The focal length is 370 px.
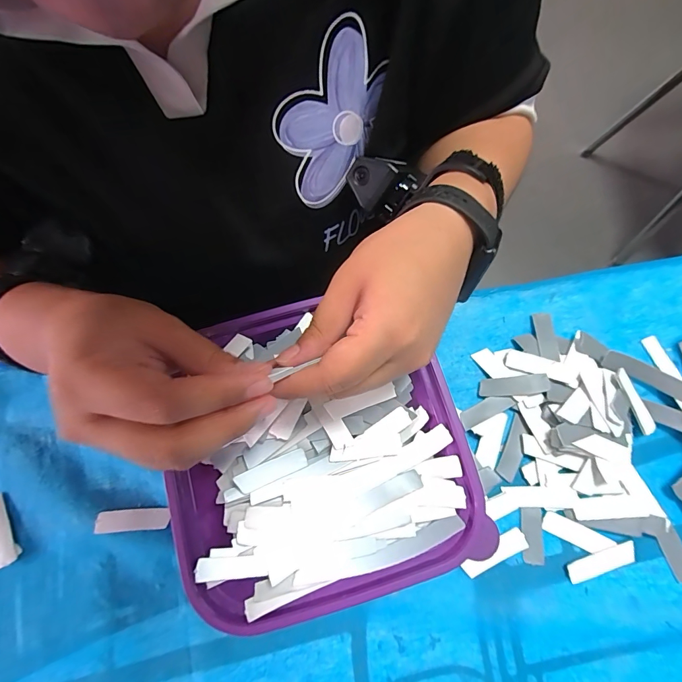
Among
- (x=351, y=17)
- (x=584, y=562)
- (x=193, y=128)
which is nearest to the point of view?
(x=351, y=17)

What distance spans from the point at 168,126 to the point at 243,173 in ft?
0.15

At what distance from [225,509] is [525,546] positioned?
20.2 centimetres

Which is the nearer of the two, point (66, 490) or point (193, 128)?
point (193, 128)

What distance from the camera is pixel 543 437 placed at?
26.4 cm

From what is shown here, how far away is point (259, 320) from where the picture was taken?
25.6 cm

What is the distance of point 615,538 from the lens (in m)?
0.25

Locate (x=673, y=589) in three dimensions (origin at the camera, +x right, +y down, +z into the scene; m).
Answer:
(0.221, 0.166, 0.246)

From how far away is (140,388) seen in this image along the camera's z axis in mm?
140

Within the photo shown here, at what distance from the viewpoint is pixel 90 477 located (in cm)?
26.2

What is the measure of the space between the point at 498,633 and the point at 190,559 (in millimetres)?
202

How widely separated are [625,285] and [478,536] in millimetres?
236

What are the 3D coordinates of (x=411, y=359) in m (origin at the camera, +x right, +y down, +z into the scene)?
(0.034, 0.009, 0.176)

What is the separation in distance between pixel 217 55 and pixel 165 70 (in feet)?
0.10

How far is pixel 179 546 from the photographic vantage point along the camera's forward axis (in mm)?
214

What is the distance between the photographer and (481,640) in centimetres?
24.0

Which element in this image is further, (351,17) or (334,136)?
(334,136)

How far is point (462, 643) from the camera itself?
0.24 m

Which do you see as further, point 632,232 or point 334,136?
point 632,232

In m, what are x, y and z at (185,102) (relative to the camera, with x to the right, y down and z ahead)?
(-0.088, -0.134, 0.209)

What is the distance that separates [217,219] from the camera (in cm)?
25.0

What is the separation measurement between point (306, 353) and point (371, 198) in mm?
121

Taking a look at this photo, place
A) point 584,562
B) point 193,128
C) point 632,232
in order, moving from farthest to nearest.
point 632,232 → point 584,562 → point 193,128
